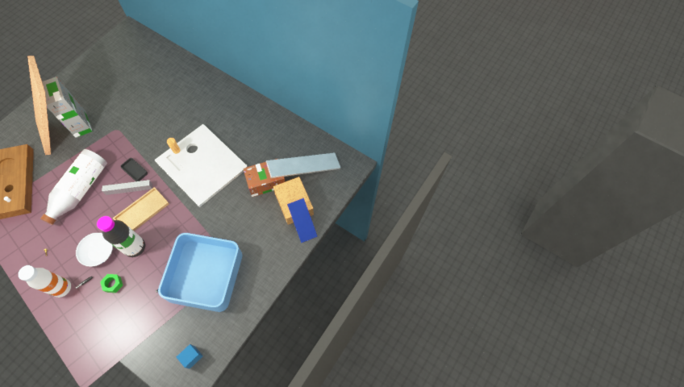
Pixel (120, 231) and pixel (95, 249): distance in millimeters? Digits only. 164
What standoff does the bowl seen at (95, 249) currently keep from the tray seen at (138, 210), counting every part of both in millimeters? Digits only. 34
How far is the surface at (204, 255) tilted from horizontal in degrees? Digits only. 0
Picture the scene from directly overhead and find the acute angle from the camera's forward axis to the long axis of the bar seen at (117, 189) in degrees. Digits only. 78
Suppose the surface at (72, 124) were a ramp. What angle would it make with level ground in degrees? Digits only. 90
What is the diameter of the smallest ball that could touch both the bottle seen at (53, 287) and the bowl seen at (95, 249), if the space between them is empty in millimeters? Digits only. 46
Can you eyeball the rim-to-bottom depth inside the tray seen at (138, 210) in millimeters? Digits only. 8
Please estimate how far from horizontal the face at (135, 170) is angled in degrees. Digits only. 0
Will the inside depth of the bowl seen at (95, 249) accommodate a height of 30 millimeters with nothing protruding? nope
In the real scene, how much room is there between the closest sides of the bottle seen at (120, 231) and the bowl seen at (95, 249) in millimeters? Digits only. 16
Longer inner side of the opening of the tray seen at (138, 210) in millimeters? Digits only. 117
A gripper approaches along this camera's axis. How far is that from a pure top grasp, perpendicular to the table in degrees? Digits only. 25
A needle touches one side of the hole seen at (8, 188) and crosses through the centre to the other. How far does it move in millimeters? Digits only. 21
